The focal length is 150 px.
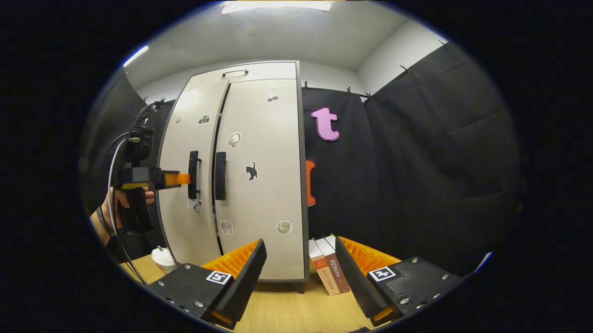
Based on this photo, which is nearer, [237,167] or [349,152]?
[237,167]

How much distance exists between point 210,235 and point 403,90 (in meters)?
1.332

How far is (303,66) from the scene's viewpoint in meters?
1.635

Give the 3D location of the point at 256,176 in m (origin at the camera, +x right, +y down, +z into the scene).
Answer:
(-0.111, 0.021, 0.400)

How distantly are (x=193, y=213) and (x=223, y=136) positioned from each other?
0.967 ft

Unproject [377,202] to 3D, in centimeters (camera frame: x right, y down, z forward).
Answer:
(54.7, 25.3, 88.2)

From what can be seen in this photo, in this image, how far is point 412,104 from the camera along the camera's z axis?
0.619 m

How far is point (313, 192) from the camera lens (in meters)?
0.916

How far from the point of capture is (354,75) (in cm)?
171.0

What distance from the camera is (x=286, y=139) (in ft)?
1.388

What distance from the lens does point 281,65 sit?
48.6 cm

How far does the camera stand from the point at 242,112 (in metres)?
0.424

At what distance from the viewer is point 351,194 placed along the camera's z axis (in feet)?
2.959

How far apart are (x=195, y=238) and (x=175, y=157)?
1.042 ft

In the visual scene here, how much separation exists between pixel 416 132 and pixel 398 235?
72.0 centimetres

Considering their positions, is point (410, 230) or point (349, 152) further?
point (349, 152)

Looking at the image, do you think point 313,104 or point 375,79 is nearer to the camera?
point 313,104

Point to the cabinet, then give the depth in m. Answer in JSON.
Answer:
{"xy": [241, 171], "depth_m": 0.397}
